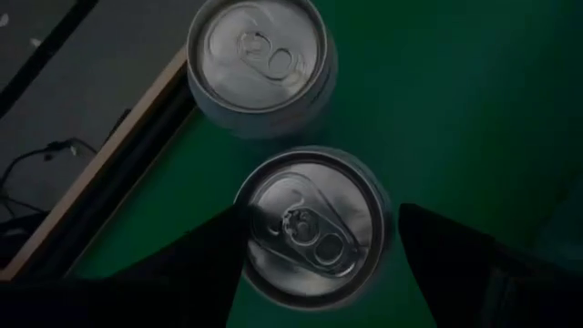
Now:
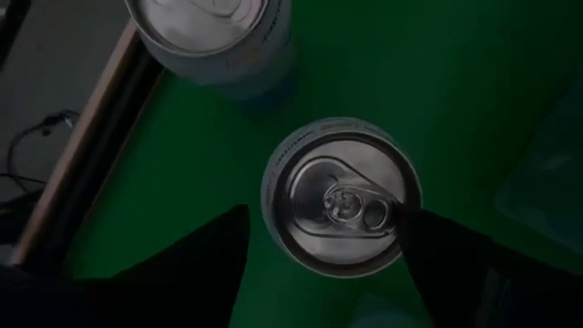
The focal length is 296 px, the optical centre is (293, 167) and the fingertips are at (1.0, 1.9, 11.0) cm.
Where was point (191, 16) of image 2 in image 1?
[243, 74]
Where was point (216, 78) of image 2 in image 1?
[255, 135]
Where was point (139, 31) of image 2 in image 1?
[192, 79]
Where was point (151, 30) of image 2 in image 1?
[204, 81]
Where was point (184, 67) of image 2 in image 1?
[227, 120]
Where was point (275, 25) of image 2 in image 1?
[321, 93]
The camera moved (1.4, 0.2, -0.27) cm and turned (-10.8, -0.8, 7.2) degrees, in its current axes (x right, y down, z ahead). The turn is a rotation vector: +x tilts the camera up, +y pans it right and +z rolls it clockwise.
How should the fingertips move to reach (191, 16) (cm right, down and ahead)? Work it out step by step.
Same point in image 1: (243, 74)
Lens distortion: small
Without the rotation = (243, 74) rotated by (10.8, 0.8, -7.2) degrees = (228, 16)
Shift in x = 228 - 191 = 37 px
Pixels from centre = 228 - 293 = -65 px
Depth = (focal length × move right - pixels from centre × move ahead) / shift = (296 × 1.4 - (-65) × (-0.27)) / 37 = (414.4 - 17.55) / 37 = 396.85 / 37 = 10.7 cm
Right of the camera = (x - centre x) × depth / focal length = (191 - 293) × 10.7 / 296 = -3.7 cm
Down from the camera = (y - centre y) × depth / focal length = (16 - 167) × 10.7 / 296 = -5.5 cm
Offset = (right, down, depth) - fingertips = (-3.7, -5.5, 10.7) - (1.0, 1.9, 11.0) = (-4.7, -7.4, -0.3) cm
Between the fingers? no
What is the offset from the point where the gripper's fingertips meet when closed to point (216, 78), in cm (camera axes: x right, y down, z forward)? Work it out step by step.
Same point in image 1: (255, 135)
Lens distortion: small
Without the rotation = (255, 135) rotated by (10.8, 0.8, -7.2) degrees = (250, 82)
Shift in x = 250 - 216 = 34 px
Pixels from centre = 250 - 293 = -43 px
Depth = (focal length × move right - pixels from centre × move ahead) / shift = (296 × 1.4 - (-43) × (-0.27)) / 34 = (414.4 - 11.61) / 34 = 402.79 / 34 = 11.8 cm
Right of the camera = (x - centre x) × depth / focal length = (216 - 293) × 11.8 / 296 = -3.1 cm
Down from the camera = (y - centre y) × depth / focal length = (78 - 167) × 11.8 / 296 = -3.5 cm
Offset = (right, down, depth) - fingertips = (-3.1, -3.5, 11.8) - (1.0, 1.9, 11.0) = (-4.1, -5.4, 0.8) cm
Between the fingers? no
